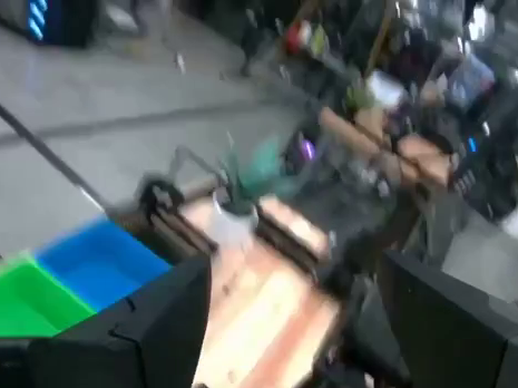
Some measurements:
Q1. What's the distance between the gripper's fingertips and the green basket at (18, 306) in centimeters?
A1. Approx. 42.4 cm.

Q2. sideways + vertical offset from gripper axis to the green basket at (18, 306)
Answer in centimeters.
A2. 28.8 cm to the left, 19.2 cm down.

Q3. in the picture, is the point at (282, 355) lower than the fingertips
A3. Yes.

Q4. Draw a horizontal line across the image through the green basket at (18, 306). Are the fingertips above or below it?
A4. Above.

